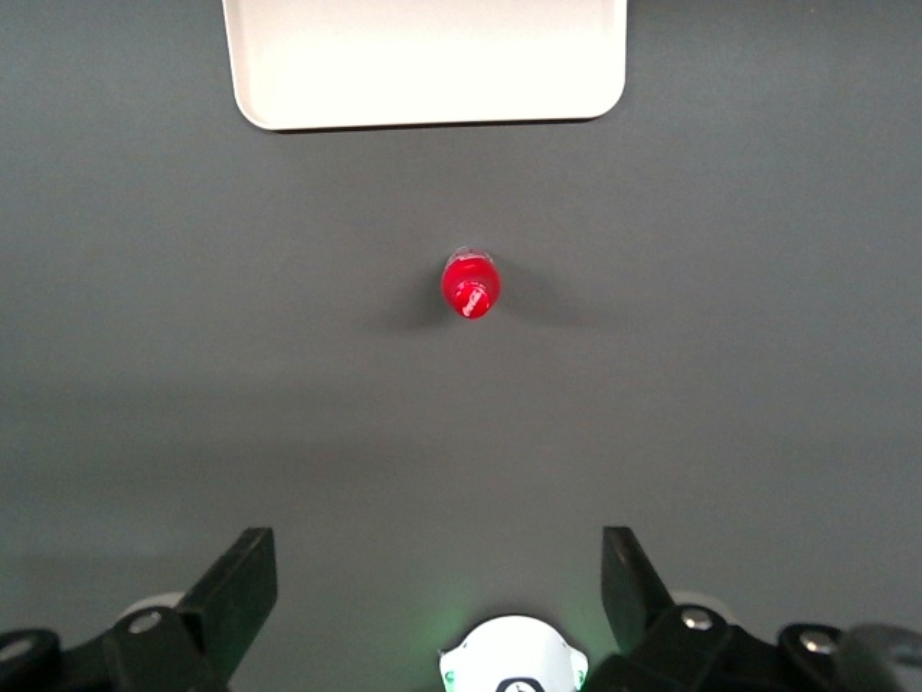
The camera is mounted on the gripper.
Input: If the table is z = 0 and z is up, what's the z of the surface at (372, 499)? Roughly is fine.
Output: 0 centimeters
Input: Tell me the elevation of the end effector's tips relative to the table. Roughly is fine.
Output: 45 centimeters
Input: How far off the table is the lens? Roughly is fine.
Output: 59 centimeters
